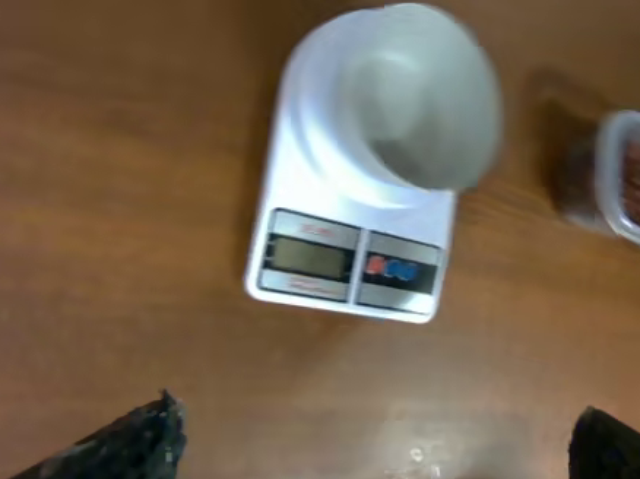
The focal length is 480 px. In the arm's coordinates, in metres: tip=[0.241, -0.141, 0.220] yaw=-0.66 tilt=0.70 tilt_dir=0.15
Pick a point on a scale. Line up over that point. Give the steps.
Scale: pixel (352, 225)
Going straight down, the gripper lands at: (195, 325)
Gap right in the picture ≈ 0.099 m
Gap up in the picture ≈ 0.068 m
Picture right, in the arm's axes = (cos(yaw), sin(yaw)) = (cos(-0.66), sin(-0.66)) = (0.790, -0.613)
Picture up, in the arm's axes = (-sin(yaw), cos(yaw)) = (0.613, 0.790)
Move = gap right × picture right + gap up × picture up = 0.099 × (0.790, -0.613) + 0.068 × (0.613, 0.790) = (0.120, -0.007) m
Goal = tip + move = (0.241, -0.141) + (0.120, -0.007) = (0.361, -0.148) m
Distance to move = √(0.120² + (-0.007)²) = 0.120 m
Lined up to begin with (within 0.02 m)? 0.120 ≥ 0.02, so no
